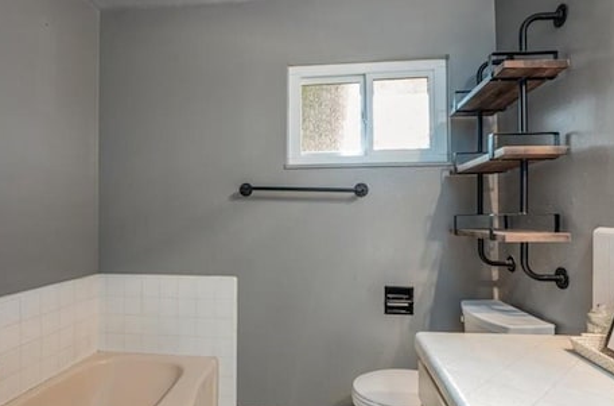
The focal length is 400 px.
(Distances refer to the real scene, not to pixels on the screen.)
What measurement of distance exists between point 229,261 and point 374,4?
5.18 ft

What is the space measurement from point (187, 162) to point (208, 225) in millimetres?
374

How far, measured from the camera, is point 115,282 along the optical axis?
223cm

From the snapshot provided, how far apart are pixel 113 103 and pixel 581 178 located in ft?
7.42

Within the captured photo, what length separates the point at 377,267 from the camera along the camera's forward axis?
83.5 inches

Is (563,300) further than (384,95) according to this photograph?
No

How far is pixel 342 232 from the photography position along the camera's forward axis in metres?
2.14

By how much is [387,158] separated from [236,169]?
82 cm

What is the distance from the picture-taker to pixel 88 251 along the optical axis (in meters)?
2.15

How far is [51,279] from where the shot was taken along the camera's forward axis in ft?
6.18

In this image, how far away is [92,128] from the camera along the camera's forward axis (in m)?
2.20

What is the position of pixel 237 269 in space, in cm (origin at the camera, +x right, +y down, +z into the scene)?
(-39, 36, 217)

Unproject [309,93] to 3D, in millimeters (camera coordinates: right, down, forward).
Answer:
(7, -608, 2239)

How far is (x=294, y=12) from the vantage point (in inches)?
86.5

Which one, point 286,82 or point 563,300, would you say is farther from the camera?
point 286,82

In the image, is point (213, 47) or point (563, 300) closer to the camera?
point (563, 300)

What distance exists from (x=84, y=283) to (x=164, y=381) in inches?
26.8

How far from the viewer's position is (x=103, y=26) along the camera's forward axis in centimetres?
227

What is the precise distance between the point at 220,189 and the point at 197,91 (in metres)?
0.57

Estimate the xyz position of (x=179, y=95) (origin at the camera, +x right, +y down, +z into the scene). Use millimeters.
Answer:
(-723, -609, 2232)

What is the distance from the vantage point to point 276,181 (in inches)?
85.4
